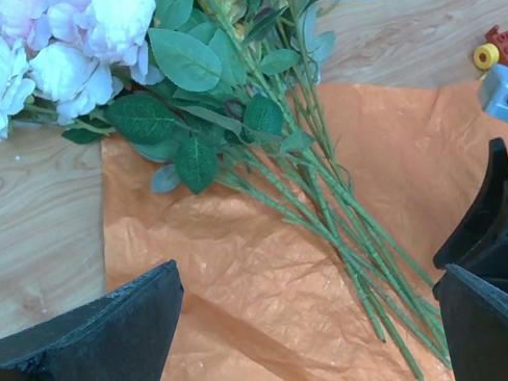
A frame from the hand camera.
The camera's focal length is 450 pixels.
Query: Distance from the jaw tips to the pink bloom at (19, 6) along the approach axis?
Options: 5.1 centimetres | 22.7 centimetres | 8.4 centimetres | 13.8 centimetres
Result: 22.7 centimetres
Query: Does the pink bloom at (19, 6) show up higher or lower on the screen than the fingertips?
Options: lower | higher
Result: higher
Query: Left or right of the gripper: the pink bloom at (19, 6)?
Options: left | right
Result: left
